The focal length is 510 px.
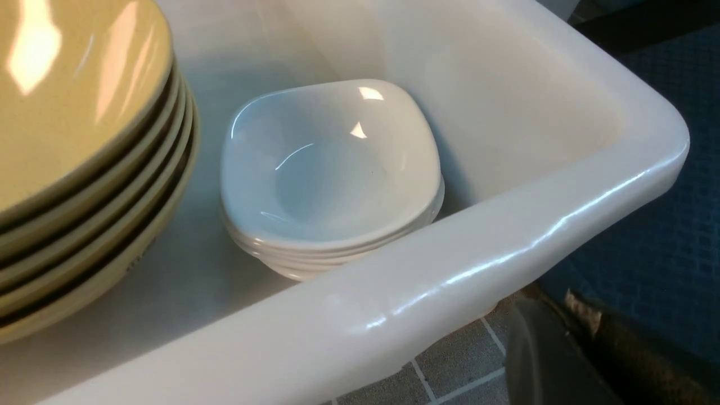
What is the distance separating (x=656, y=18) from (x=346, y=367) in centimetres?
49.2

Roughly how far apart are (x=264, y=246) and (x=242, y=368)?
126 millimetres

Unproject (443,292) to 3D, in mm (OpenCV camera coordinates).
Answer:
(24, 25, 149)

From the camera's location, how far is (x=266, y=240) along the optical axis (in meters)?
0.257

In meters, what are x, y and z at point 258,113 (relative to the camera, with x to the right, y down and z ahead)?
(-0.065, -0.059, 0.318)

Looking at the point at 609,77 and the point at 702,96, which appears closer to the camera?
the point at 609,77

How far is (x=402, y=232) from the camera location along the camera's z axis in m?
0.266

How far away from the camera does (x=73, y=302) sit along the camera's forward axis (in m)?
0.217

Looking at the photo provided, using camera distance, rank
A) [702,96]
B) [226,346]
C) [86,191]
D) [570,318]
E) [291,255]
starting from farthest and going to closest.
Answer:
[702,96], [291,255], [86,191], [226,346], [570,318]

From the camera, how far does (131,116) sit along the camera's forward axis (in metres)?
0.206

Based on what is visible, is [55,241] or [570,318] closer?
[570,318]

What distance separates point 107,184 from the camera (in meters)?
0.204

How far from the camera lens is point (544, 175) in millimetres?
172

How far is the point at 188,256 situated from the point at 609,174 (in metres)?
0.251

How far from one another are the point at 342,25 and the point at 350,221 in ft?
0.576

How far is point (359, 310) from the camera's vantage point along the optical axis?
14.5cm

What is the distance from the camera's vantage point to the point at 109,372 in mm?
135

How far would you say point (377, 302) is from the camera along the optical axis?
0.146 m

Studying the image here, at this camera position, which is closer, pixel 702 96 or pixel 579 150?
pixel 579 150

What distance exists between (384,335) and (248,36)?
15.61 inches

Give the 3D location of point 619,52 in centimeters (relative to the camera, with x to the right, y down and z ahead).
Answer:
(22.6, -13.8, 44.9)

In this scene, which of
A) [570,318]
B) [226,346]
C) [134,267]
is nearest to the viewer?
[570,318]

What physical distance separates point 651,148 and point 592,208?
36 mm
